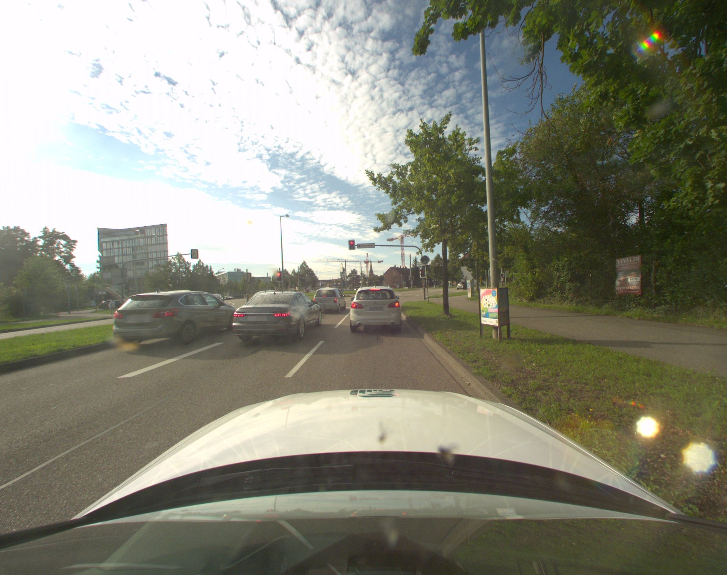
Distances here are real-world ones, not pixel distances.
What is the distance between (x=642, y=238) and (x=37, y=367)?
1586 cm

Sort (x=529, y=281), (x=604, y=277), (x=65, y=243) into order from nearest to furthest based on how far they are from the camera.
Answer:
1. (x=604, y=277)
2. (x=529, y=281)
3. (x=65, y=243)

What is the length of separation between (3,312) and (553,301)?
39881 mm

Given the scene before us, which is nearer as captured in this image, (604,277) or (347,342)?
(347,342)

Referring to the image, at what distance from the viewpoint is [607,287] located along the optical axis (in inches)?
375

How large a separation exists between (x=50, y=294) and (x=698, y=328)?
4687 cm

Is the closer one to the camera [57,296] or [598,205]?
[598,205]

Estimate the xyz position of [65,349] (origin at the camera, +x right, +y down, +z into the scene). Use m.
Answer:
(-7.54, 1.57, 6.76)

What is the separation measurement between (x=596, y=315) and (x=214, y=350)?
11.5m

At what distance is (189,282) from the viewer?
72374 millimetres

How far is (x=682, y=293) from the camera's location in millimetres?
7032

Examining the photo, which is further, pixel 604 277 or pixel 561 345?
pixel 604 277

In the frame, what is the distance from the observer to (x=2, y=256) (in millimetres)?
47005

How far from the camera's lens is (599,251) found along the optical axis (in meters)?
9.85

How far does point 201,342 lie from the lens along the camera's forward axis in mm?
8249

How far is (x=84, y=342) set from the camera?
7552 mm

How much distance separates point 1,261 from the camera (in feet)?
154

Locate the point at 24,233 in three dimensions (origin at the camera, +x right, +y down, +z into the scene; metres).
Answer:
(-64.53, -9.77, 51.07)

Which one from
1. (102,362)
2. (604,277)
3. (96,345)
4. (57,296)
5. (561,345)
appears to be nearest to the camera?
(561,345)

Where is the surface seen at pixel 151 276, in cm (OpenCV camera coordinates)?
(-5026, -207, 6296)

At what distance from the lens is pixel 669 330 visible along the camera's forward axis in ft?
20.2

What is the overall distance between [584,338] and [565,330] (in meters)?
1.07

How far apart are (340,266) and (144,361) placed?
3644cm
